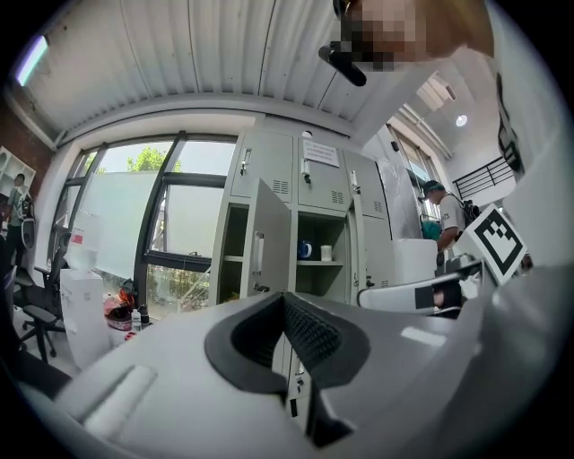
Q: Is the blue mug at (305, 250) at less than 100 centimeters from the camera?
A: yes
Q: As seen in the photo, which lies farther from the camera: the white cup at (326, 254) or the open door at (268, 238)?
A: white cup
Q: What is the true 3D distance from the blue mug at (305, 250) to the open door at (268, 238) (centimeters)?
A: 28
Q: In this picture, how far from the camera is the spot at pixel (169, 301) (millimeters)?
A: 948
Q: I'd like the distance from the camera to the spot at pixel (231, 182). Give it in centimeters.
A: 54
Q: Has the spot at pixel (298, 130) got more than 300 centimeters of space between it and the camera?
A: no
